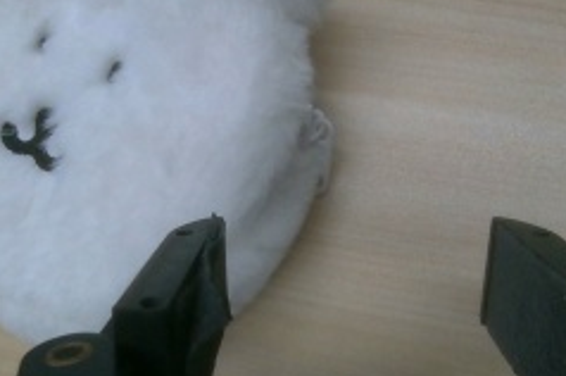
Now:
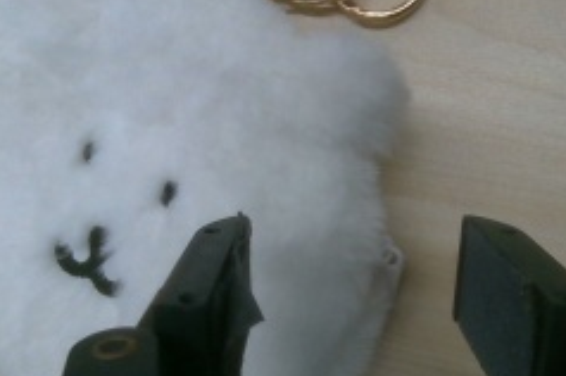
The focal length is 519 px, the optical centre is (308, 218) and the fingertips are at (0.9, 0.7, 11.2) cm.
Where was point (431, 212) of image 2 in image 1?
[363, 102]
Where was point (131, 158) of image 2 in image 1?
[82, 37]
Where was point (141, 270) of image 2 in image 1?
[82, 138]
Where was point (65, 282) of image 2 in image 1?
[6, 156]
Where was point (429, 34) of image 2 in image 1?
out of view
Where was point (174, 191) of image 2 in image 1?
[119, 64]
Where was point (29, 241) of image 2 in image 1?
out of view
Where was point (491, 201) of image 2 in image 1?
[417, 91]
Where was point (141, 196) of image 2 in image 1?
[88, 69]
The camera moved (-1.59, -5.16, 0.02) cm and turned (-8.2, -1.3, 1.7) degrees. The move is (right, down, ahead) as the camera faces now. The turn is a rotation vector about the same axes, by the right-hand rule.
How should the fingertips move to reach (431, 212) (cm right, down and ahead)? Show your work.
Match in image 1: (363, 102)
Lens distortion: small
Corrected for the turn = (363, 102) rotated by (8.2, 1.3, -1.7) degrees = (373, 19)
Parallax in y = 19 − 212 = -193 px
Pixels from centre = 19 − 218 = -199 px
Depth = (focal length × move down − pixels from centre × move ahead) / parallax = (519 × (-5.16) − (-199) × 0.02) / (-193) = (-2678.04 − (-3.98)) / (-193) = -2674.06 / (-193) = 13.9 cm
Right of the camera = (x − centre x) × depth / focal length = (431 − 308) × 13.9 / 519 = 3.3 cm
Down from the camera = (y − centre y) × depth / focal length = (212 − 218) × 13.9 / 519 = -0.2 cm
From the fingertips = (right, down, depth) − fingertips = (3.3, -0.2, 13.9) − (0.9, 0.7, 11.2) = (2.4, -0.9, 2.7) cm
Would closing now pinch that exact spot? no
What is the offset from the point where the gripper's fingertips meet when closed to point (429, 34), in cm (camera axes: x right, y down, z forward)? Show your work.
Match in image 1: out of view, so can't triangulate
Depth by eye ≈ 14.0 cm
Right of the camera = (x − centre x) × depth / focal length = (429 − 308) × 14.0 / 519 = 3.3 cm
Down from the camera = (y − centre y) × depth / focal length = (34 − 218) × 14.0 / 519 = -5.0 cm
From the fingertips = (right, down, depth) − fingertips = (3.3, -5.0, 14.0) − (0.9, 0.7, 11.2) = (2.4, -5.7, 2.8) cm
Would closing now pinch that exact spot? no
